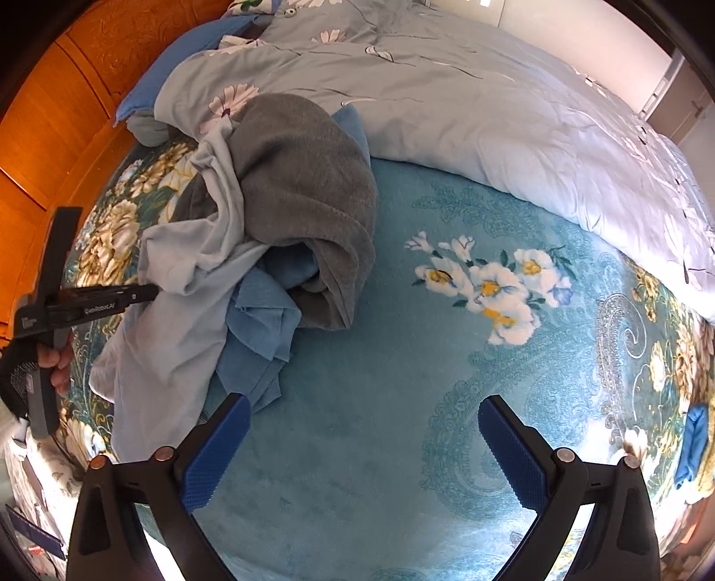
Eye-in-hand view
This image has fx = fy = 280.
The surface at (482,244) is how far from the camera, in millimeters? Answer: 308mm.
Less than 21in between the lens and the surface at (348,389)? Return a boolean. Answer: True
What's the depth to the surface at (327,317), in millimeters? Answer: 227mm.
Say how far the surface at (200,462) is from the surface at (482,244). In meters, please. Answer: 0.339m.
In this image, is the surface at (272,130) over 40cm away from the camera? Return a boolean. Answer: False
